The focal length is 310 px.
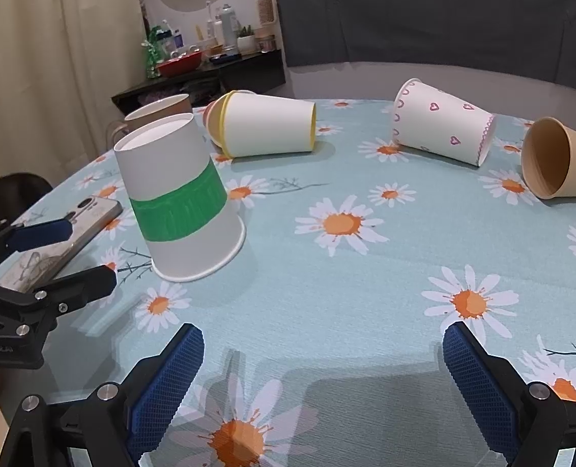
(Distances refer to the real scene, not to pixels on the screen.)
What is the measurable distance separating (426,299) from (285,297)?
76 mm

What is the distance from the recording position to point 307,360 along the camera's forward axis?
0.136m

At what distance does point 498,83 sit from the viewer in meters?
0.693

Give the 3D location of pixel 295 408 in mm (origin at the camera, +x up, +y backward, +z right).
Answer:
(-74, -118, 2)

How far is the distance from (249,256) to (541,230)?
0.682 ft

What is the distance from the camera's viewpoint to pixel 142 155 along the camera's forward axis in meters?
0.153

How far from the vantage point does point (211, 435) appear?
111 millimetres

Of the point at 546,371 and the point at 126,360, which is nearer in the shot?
the point at 546,371

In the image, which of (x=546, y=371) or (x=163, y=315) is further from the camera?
(x=163, y=315)

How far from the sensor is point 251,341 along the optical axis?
0.150 m

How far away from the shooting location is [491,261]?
0.159 meters

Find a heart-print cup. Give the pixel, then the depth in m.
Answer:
(442,123), 0.240 m

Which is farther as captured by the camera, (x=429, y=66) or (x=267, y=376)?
(x=429, y=66)

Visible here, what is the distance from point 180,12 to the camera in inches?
40.25

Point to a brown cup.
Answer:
(569,166)

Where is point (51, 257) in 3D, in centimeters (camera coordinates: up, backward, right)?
(-2.1, -23.0, -22.3)

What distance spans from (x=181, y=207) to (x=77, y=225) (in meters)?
0.180

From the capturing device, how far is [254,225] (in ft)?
0.755

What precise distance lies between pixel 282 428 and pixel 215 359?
0.050 m
